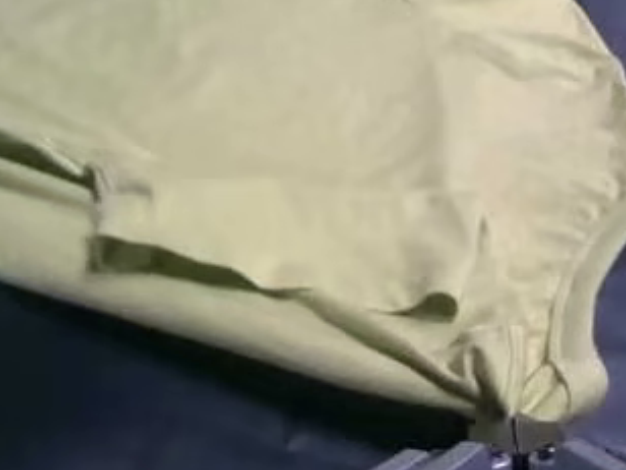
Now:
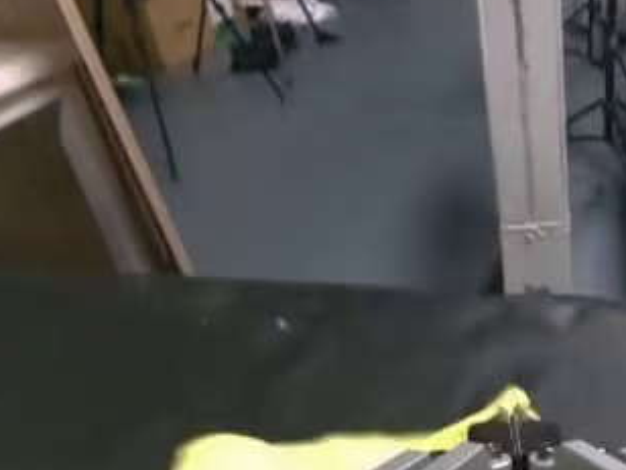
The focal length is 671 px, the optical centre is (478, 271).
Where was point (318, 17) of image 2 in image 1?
out of view
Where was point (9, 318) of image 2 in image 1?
out of view
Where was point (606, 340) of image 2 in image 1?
out of view
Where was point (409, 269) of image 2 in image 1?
hidden
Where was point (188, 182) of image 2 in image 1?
out of view
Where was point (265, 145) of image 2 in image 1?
out of view
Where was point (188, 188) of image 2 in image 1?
out of view
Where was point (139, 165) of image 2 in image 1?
out of view
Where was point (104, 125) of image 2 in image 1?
out of view
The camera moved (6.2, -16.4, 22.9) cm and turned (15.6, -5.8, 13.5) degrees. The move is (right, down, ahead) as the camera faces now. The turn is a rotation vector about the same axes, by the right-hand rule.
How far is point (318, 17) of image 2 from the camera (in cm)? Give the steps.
In image 1: out of view, so can't triangulate
Depth by eye ≈ 396.4 cm
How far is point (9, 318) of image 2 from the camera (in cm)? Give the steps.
In image 1: out of view, so can't triangulate
Depth by eye ≈ 43.1 cm
